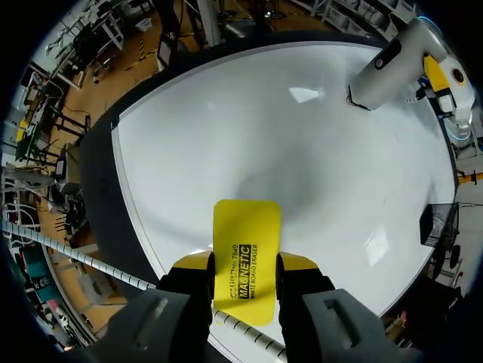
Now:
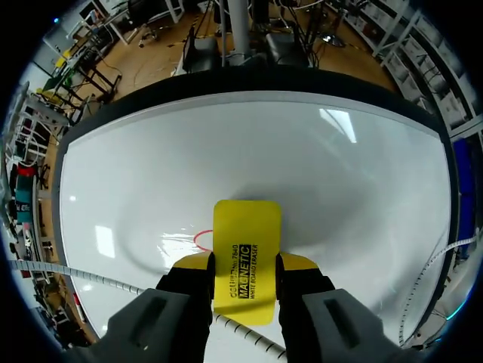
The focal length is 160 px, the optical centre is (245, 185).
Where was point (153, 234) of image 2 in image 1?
[326, 107]
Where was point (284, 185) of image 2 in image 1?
[357, 74]
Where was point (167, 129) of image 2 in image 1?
[290, 55]
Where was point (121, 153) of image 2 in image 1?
[257, 71]
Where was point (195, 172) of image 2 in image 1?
[325, 72]
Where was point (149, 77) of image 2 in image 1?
hidden
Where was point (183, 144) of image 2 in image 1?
[308, 61]
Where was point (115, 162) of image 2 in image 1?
[255, 77]
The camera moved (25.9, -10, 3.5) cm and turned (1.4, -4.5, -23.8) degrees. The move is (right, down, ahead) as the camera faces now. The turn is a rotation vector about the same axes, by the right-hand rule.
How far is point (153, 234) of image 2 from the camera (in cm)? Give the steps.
Same point in image 1: (326, 107)
Lens distortion: too large to triangulate
Depth by eye ≈ 14.1 cm
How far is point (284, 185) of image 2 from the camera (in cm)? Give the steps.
Same point in image 1: (357, 74)
Lens distortion: too large to triangulate
Depth by eye ≈ 14.1 cm
